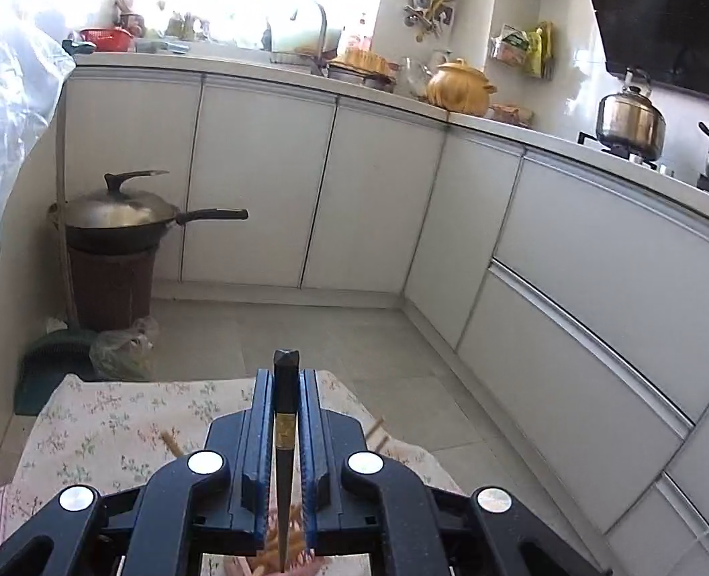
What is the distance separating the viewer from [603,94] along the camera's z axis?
1.255 metres

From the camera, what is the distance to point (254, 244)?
50.45 inches

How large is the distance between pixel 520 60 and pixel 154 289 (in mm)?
1671

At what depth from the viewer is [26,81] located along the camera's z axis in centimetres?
20.6

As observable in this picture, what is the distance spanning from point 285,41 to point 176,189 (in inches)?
29.48

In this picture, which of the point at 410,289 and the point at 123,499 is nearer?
the point at 123,499

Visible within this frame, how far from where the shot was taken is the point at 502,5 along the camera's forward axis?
1.405 m

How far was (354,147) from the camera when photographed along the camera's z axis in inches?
49.03

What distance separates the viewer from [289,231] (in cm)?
130.2

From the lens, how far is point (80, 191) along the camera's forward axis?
3.224ft

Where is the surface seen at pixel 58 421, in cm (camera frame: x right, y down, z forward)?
(-40.0, 19.1, 44.1)

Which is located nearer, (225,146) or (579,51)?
(225,146)

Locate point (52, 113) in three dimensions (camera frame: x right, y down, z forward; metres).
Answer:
(-0.237, -0.143, 0.245)

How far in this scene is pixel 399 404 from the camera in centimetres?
111.9

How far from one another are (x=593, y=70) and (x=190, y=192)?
1568 millimetres

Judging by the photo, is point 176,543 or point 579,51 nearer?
point 176,543

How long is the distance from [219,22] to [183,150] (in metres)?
0.793

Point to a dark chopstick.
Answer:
(286, 448)
